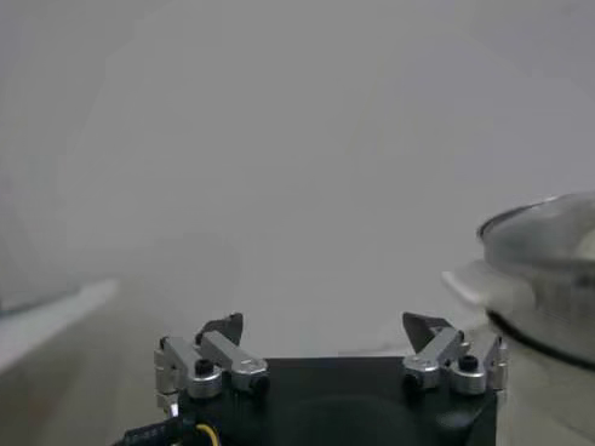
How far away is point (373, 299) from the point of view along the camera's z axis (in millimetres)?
633

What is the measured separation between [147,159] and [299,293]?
0.32 meters

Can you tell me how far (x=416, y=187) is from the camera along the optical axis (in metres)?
0.61

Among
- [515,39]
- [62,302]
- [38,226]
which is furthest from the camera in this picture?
[38,226]

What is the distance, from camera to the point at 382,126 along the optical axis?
23.72 inches

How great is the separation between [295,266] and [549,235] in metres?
0.35

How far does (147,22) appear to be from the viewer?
598mm

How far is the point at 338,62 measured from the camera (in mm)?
593

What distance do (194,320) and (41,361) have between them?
0.27 metres

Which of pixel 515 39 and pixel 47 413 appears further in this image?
pixel 47 413

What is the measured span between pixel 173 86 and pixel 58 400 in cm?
55.2

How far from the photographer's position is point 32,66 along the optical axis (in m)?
0.61

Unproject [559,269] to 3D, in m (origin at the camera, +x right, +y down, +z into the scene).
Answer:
(0.167, 0.030, 0.249)

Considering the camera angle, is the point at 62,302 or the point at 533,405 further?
the point at 62,302

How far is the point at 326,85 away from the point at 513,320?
1.399 ft

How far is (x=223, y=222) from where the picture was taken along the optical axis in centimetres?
62.8

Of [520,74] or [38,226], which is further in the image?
[38,226]

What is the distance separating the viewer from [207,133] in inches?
24.17

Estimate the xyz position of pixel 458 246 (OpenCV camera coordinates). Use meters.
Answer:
(0.252, 0.037, 0.618)

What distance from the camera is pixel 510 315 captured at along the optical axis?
303 mm

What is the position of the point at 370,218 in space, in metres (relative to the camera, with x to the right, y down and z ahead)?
(0.113, -0.006, 0.619)

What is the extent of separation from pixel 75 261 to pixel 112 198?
0.396 feet

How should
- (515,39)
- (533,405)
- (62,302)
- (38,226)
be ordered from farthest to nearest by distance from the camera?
1. (38,226)
2. (515,39)
3. (62,302)
4. (533,405)
